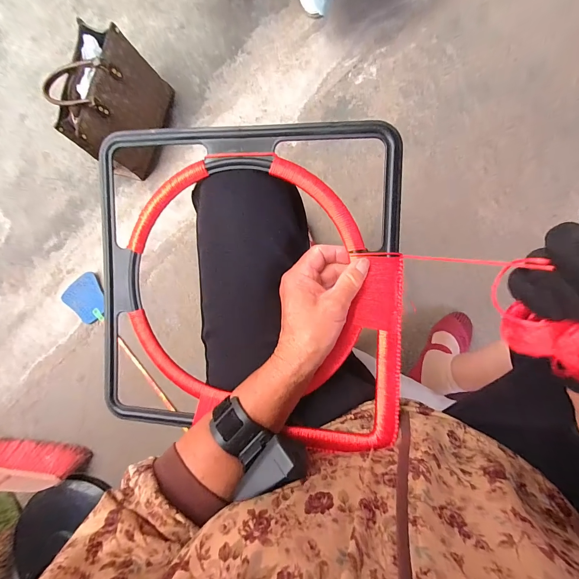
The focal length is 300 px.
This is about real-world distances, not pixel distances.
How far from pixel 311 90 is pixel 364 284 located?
0.790 meters

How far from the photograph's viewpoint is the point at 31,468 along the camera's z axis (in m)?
0.873

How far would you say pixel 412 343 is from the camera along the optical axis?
0.778 m

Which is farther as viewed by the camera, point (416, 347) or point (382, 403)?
point (416, 347)

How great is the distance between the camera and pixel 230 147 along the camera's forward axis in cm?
31.2

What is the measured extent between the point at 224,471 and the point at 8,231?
4.210 feet

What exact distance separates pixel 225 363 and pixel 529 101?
0.982 m

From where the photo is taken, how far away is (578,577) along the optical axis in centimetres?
15.6

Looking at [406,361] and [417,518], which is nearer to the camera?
[417,518]

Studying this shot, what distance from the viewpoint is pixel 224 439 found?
26.1 cm

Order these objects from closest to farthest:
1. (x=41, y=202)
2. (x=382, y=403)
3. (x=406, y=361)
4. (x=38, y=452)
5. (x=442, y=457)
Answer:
(x=442, y=457), (x=382, y=403), (x=406, y=361), (x=38, y=452), (x=41, y=202)

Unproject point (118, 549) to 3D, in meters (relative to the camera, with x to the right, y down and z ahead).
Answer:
(-0.132, 0.201, 0.228)

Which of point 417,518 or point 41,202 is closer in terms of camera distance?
point 417,518

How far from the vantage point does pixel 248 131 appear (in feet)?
0.995

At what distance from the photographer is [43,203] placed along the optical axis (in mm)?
992

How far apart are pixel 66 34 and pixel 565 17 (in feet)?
4.844

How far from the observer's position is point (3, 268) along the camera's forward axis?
1.101 metres

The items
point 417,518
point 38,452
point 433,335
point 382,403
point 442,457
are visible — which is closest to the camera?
point 417,518

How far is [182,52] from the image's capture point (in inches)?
37.25

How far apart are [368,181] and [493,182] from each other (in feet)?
1.014

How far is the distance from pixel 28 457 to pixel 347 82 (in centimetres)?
143.8

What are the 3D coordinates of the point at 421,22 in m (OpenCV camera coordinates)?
(0.362, -0.731, 0.810)

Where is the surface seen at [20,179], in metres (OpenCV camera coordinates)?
(-0.930, -0.381, 1.024)
